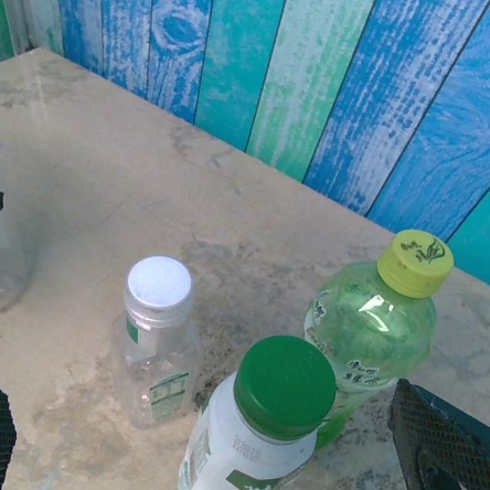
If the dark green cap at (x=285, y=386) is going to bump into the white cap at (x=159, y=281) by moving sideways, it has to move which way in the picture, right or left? left
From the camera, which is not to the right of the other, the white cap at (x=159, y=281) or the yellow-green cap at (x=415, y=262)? the white cap
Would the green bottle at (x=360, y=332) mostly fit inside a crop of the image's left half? no
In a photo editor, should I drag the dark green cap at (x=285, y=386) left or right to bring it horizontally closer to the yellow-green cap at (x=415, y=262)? right
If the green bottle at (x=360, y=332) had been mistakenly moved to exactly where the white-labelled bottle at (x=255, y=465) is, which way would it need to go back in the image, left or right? right
